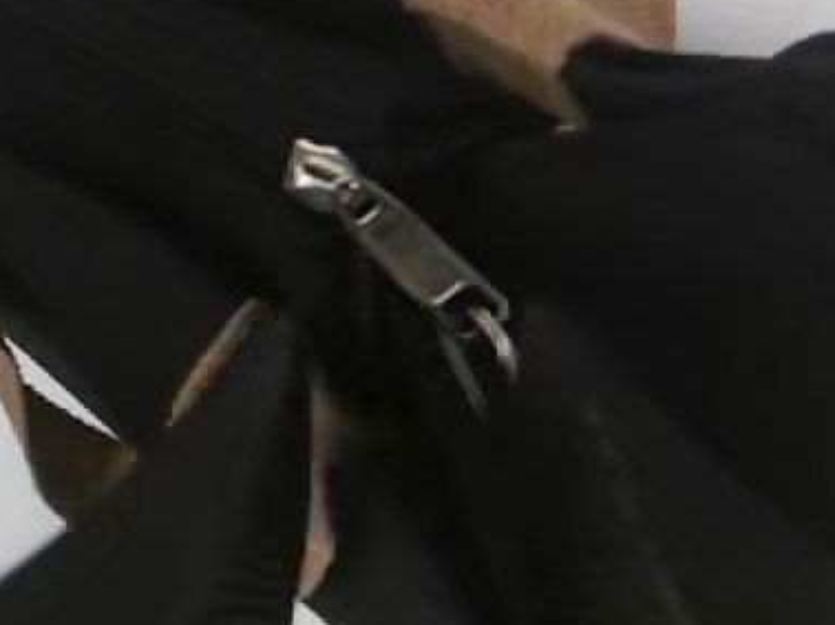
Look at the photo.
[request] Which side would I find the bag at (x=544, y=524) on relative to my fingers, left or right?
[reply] Pretty sure it's right.
